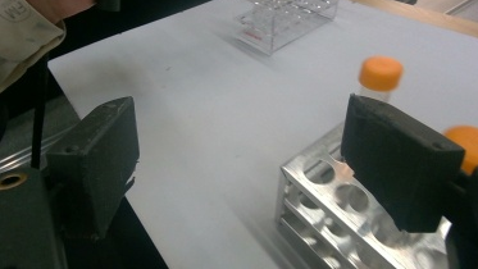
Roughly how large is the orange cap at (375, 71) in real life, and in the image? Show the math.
Actual span ≈ 2.0 cm
Endpoints: (362, 67), (399, 79)
Span in the image = √((399 - 362)² + (79 - 67)²) = 39 px
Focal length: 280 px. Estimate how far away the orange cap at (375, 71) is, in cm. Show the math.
Depth = focal length × actual span / span in the image = 280 × 2.0 / 39 = 14.4 cm
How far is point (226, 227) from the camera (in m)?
0.23
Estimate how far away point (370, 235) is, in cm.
14.2
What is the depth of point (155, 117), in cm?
32.4
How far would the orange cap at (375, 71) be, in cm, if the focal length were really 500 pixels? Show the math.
Depth = focal length × actual span / span in the image = 500 × 2.0 / 39 = 25.6 cm
